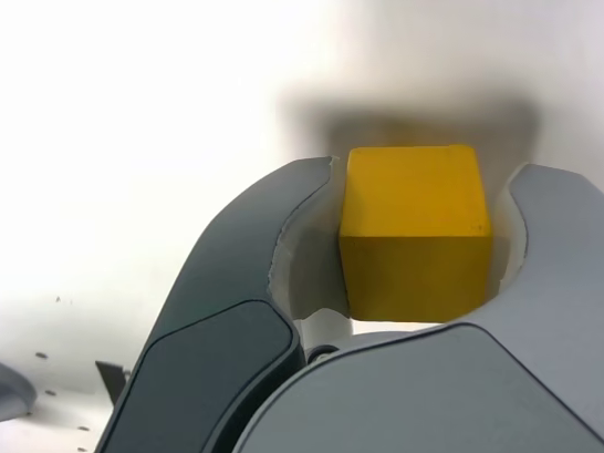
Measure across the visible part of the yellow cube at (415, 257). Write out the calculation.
Actual size ≈ 5.1 cm
Edges: (412, 147), (418, 320)
Apparent size = √((418 − 412)² + (320 − 147)²) = 173 px
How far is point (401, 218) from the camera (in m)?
0.112
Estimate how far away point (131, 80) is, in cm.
15.3
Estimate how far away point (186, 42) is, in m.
0.142
